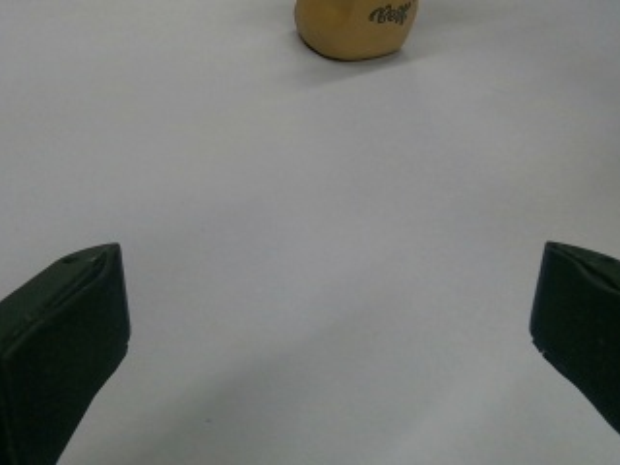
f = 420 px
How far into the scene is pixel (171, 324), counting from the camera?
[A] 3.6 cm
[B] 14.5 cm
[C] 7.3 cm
B
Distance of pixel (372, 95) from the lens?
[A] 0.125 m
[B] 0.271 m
B
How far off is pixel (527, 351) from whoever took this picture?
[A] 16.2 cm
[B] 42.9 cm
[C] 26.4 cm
A
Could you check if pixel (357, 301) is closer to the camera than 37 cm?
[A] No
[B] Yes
B
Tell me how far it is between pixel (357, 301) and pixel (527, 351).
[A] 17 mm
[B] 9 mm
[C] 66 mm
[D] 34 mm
C
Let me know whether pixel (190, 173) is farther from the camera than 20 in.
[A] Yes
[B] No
B
